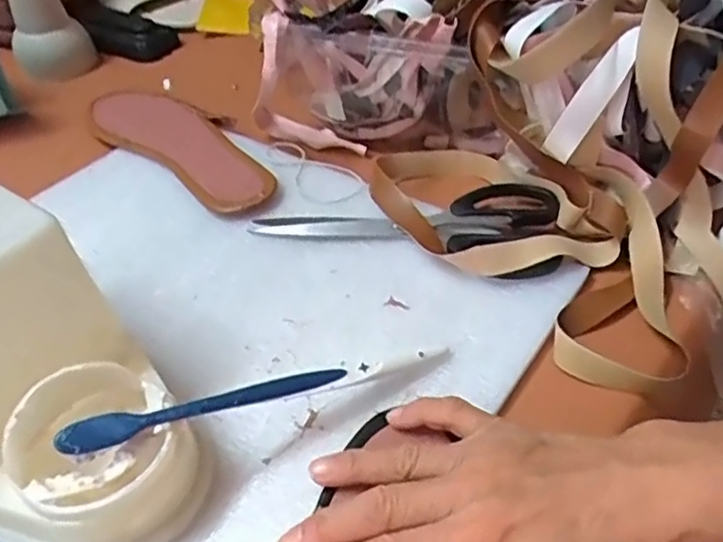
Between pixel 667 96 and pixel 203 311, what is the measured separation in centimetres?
29.1

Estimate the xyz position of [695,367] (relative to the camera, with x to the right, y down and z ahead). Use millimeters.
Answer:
(203, 59, 388)

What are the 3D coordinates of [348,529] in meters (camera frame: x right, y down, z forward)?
(-0.005, 0.108, 0.281)

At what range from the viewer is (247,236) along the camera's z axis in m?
0.452

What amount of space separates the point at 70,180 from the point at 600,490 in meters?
0.432

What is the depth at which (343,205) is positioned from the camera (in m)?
0.464

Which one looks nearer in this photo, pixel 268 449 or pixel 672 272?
pixel 268 449

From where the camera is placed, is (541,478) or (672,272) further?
(672,272)

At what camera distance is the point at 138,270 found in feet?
1.440

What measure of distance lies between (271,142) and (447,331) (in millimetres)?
241

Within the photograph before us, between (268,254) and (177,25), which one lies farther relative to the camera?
(177,25)

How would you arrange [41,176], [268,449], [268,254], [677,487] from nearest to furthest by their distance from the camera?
[677,487]
[268,449]
[268,254]
[41,176]

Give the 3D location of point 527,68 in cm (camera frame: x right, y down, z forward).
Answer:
(9.3, -11.3, 36.7)

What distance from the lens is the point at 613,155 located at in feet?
1.335

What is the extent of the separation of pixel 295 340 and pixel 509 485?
160mm

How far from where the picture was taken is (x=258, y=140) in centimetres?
53.5

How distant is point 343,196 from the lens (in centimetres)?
47.2

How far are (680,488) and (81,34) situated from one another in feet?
2.054

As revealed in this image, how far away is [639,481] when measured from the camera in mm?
260

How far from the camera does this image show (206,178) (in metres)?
0.490

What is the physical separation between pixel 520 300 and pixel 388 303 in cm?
8.0

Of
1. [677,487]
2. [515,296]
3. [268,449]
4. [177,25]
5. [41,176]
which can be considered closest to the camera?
[677,487]

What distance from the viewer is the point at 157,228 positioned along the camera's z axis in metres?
0.466
